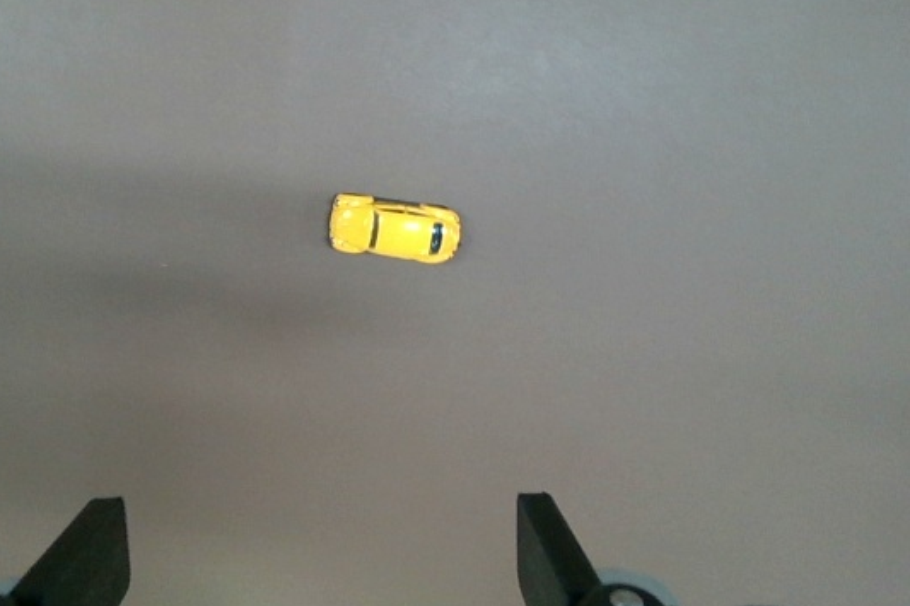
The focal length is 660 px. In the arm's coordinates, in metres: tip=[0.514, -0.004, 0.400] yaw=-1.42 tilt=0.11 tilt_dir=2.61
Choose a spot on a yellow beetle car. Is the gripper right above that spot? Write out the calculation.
Yellow beetle car: pixel (391, 227)
Going straight down, the gripper lands at: (382, 246)
Gap right in the image ≈ 0.007 m
Gap up in the image ≈ 0.015 m
Image right, in the arm's axes = (cos(yaw), sin(yaw)) = (cos(-1.42), sin(-1.42)) = (0.150, -0.989)
Image up, in the arm's axes = (-sin(yaw), cos(yaw)) = (0.989, 0.150)
Move = gap right * image right + gap up * image up = 0.007 * (0.150, -0.989) + 0.015 * (0.989, 0.150) = (0.016, -0.005) m
Target = tip + move = (0.514, -0.004) + (0.016, -0.005) = (0.530, -0.009) m
Length of the move = sqrt(0.016^2 + (-0.005)^2) = 0.017 m
Lined up (within 0.02 m)? 0.017 < 0.02, so yes
